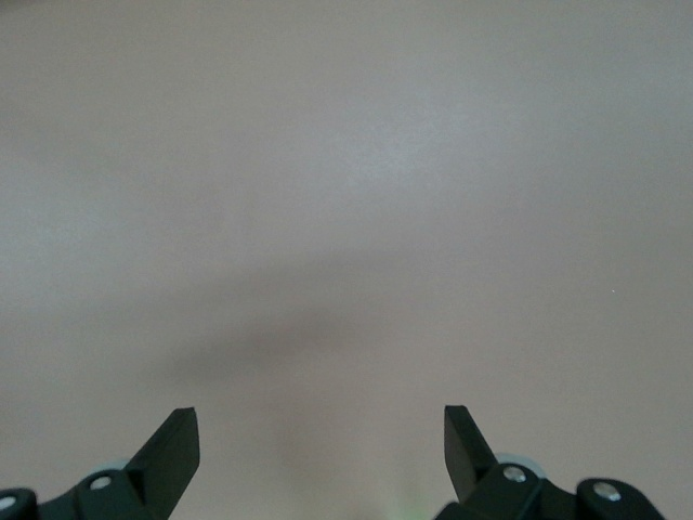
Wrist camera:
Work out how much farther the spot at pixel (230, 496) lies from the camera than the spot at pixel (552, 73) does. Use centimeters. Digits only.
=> 10.7
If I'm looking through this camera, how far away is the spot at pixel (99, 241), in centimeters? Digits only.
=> 63.7
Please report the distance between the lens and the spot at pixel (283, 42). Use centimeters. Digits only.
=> 59.2
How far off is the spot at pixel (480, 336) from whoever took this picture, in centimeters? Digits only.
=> 65.6
